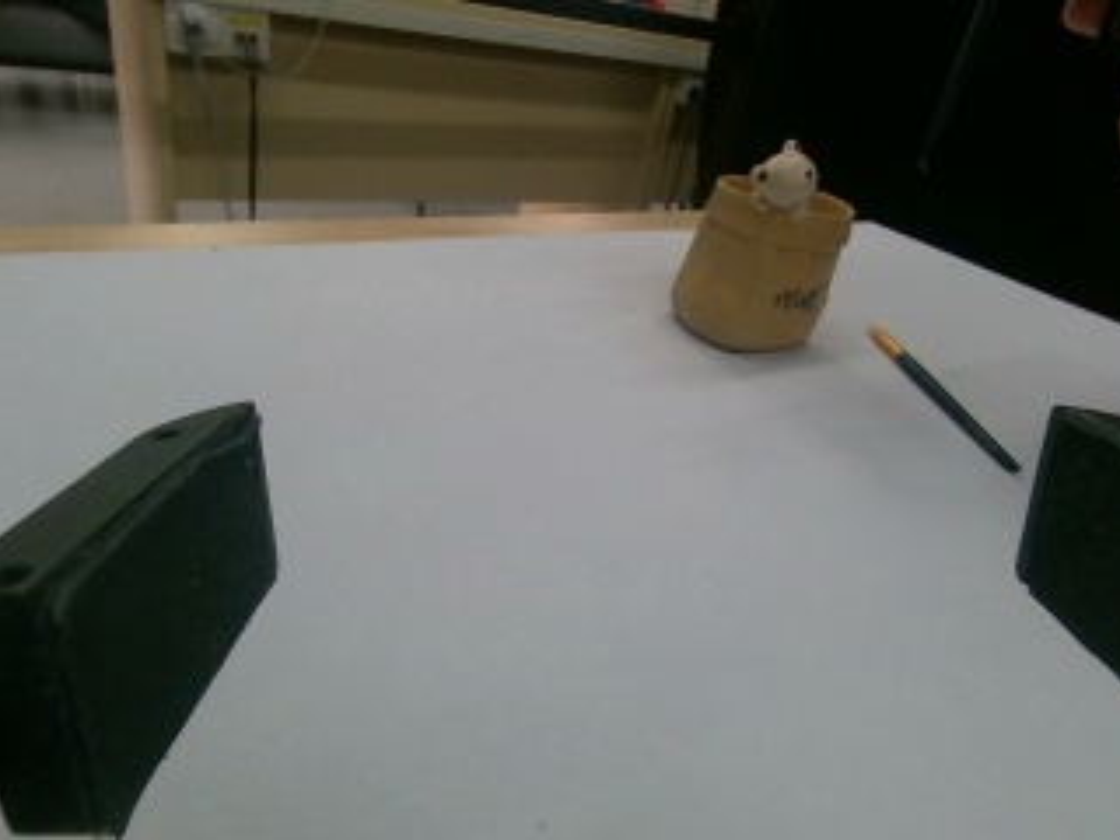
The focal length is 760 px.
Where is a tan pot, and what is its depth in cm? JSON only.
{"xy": [750, 292], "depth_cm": 38.5}
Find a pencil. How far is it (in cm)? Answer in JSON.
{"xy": [880, 334], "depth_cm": 45.0}
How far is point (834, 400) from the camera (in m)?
0.375
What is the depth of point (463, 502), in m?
0.257
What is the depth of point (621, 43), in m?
1.698
